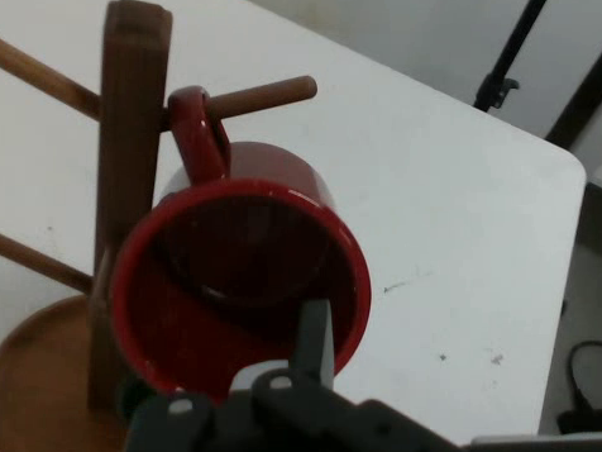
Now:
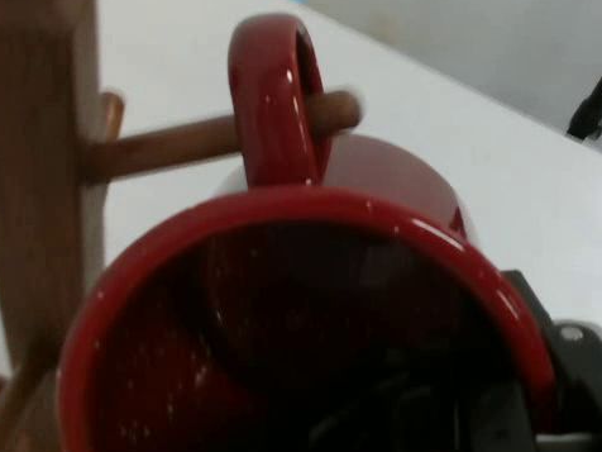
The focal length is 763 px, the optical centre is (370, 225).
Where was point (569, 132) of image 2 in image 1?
[476, 104]
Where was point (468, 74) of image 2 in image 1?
[390, 53]
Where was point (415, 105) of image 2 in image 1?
[344, 83]
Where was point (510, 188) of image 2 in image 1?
[423, 148]
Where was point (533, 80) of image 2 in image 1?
[446, 58]
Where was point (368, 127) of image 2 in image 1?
[307, 101]
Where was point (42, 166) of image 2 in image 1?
[142, 122]
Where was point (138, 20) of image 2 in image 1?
hidden
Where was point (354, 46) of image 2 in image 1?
[292, 34]
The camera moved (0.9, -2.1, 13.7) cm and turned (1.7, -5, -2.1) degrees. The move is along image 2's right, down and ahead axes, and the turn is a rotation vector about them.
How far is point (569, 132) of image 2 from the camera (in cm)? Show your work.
Same point in image 1: (476, 104)
Lens distortion: small
Without the rotation = (476, 104) rotated by (-1.7, 5, 2.1) degrees = (548, 131)
Disparity in x = 548 - 569 = -21 px
Pixels from centre = 548 - 370 = 178 px
Depth = (focal length · move right - pixels from centre · move ahead) / disparity = (763 · 0.9 - 178 · 13.7) / (-21) = (686.7 - 2438.6) / (-21) = -1751.9 / (-21) = 83.4 cm
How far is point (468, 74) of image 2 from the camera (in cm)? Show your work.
Same point in image 1: (390, 53)
Lens distortion: small
Without the rotation = (390, 53) rotated by (-1.7, 5, 2.1) degrees = (463, 78)
Disparity in x = 463 - 468 = -5 px, too small to triangulate
Depth ≈ 113.9 cm
